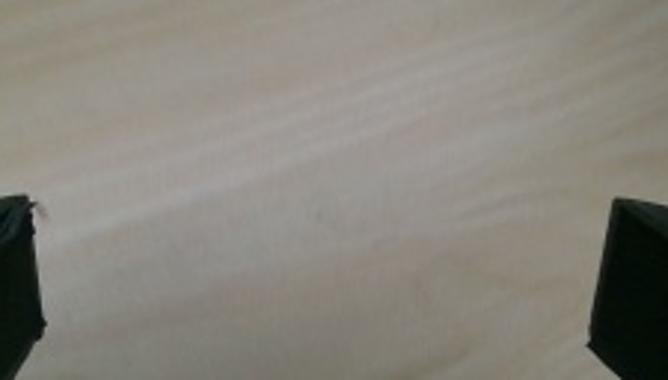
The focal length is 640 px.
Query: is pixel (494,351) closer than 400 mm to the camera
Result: yes
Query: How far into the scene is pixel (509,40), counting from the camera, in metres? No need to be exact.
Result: 0.20 m
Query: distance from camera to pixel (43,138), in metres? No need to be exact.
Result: 0.16 m
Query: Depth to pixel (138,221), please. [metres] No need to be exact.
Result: 0.16 m
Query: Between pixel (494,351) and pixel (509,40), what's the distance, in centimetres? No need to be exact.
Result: 9 cm
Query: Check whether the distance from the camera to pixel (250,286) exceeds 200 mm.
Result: no
